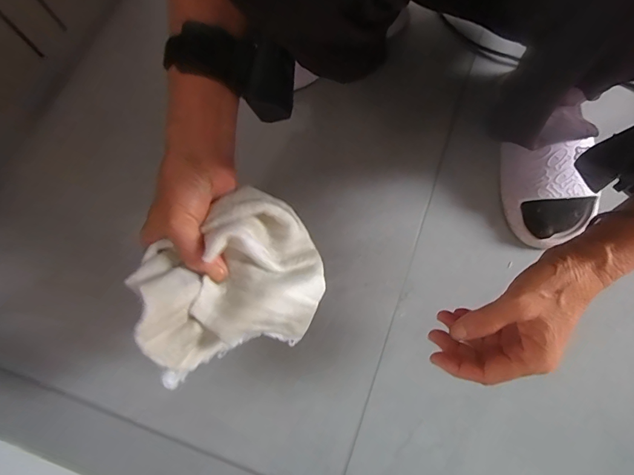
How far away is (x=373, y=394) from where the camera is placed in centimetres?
36.7

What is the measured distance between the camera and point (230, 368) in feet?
1.25

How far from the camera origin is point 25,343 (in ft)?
1.45

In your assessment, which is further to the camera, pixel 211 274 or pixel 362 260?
pixel 362 260

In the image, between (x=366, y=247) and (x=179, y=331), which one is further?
(x=366, y=247)

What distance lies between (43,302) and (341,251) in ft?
1.12

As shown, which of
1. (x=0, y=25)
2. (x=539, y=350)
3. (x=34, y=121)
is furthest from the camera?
(x=0, y=25)

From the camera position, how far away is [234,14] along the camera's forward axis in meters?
0.30

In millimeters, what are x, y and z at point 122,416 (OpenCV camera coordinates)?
(-181, 168, 379)

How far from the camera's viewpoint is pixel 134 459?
36.0 cm

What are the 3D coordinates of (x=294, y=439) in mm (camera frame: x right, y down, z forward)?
(-20, 189, 364)

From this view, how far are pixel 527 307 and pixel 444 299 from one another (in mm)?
145

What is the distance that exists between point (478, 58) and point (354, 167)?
0.21 metres

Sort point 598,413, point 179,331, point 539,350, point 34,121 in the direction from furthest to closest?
point 34,121 → point 598,413 → point 179,331 → point 539,350

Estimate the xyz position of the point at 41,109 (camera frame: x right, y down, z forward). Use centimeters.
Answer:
(-33.4, -15.7, 50.2)

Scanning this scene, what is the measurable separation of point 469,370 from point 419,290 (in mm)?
126

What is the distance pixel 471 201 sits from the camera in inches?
16.51

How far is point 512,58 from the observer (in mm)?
460

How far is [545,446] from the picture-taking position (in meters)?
0.35

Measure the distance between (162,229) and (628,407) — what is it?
0.45 meters

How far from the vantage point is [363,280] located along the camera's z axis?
40.1 centimetres

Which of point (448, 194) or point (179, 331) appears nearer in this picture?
point (179, 331)

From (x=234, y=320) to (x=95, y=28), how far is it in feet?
1.56
